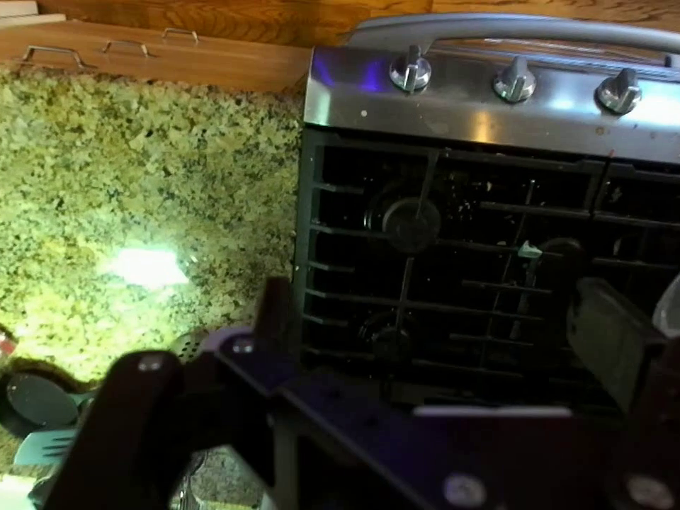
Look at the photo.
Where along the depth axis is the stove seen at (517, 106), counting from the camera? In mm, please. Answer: Around 624mm.
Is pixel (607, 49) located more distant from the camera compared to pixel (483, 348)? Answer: No.
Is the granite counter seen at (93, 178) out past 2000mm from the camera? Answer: No.
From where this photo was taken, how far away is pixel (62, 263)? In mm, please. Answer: Around 792mm.
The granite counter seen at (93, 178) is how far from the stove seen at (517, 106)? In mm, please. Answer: Around 571mm.
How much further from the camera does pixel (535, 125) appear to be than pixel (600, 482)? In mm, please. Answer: Around 549mm.
